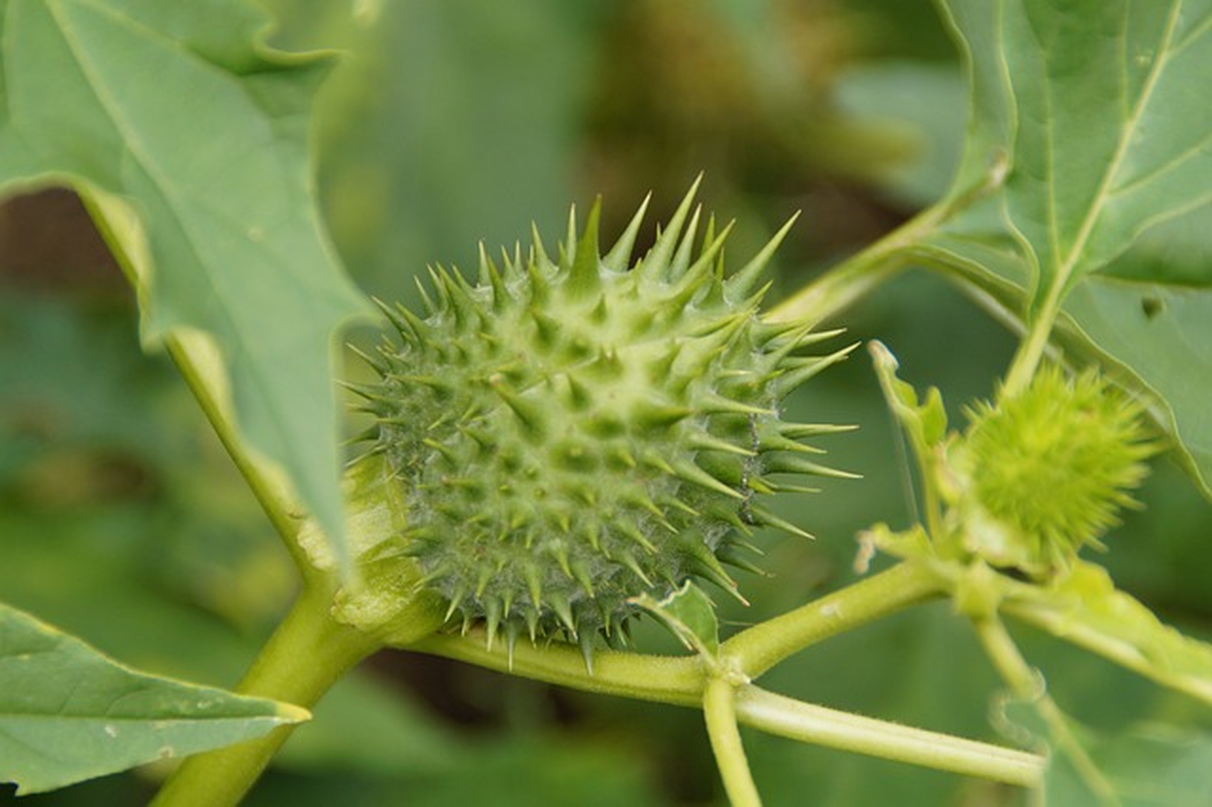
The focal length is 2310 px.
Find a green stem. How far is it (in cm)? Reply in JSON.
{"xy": [209, 391], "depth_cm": 21.5}
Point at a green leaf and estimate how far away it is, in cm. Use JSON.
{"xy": [908, 402], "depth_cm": 20.6}
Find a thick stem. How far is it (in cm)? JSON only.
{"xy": [887, 739], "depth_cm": 20.2}
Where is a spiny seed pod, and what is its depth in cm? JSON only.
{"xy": [588, 429], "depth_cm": 20.8}
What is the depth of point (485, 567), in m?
0.208
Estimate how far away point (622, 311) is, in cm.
21.2
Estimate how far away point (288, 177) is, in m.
0.184
